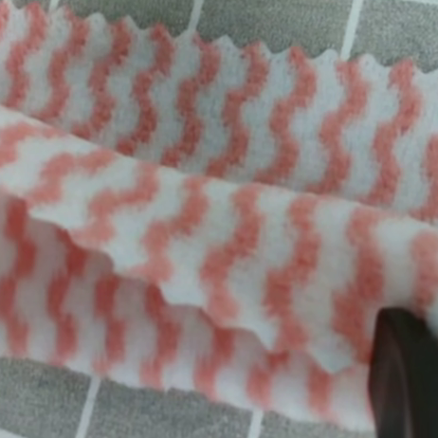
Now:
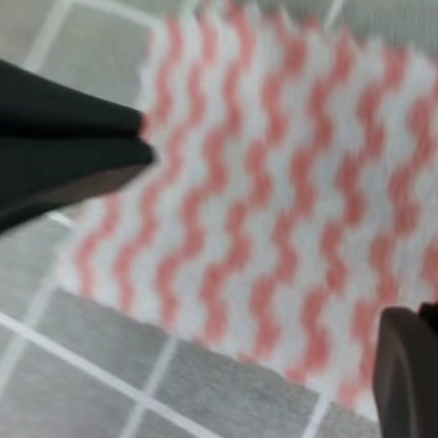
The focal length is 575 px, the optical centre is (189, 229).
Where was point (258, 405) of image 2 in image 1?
[38, 392]
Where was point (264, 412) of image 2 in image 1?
[44, 398]
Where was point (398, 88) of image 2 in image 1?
[123, 65]
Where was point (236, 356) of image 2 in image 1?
[9, 349]
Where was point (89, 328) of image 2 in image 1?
out of view
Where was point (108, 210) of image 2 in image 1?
out of view
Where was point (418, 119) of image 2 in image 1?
[144, 91]
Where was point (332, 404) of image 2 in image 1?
[104, 375]
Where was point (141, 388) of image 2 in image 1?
out of view
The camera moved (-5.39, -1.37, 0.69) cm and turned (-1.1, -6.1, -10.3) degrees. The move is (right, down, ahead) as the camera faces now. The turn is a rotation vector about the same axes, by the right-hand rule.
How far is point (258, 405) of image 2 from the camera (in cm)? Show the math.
Match in image 1: (38, 392)
Lens distortion: small
Without the rotation = (38, 392) rotated by (1.1, 6.1, 10.3) degrees = (77, 353)
Parallax in x = 77 - 258 = -181 px
Pixels from centre = 77 - 189 = -112 px
Depth = (focal length * move right - pixels from centre * move ahead) / parallax = (575 * (-5.39) - (-112) * 0.69) / (-181) = (-3099.25 - (-77.28)) / (-181) = -3021.97 / (-181) = 16.7 cm
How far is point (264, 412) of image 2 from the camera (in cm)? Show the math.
Match in image 1: (44, 398)
Lens distortion: small
Without the rotation = (44, 398) rotated by (1.1, 6.1, 10.3) degrees = (82, 360)
Parallax in x = 82 - 264 = -182 px
Pixels from centre = 82 - 189 = -107 px
Depth = (focal length * move right - pixels from centre * move ahead) / parallax = (575 * (-5.39) - (-107) * 0.69) / (-182) = (-3099.25 - (-73.83)) / (-182) = -3025.42 / (-182) = 16.6 cm
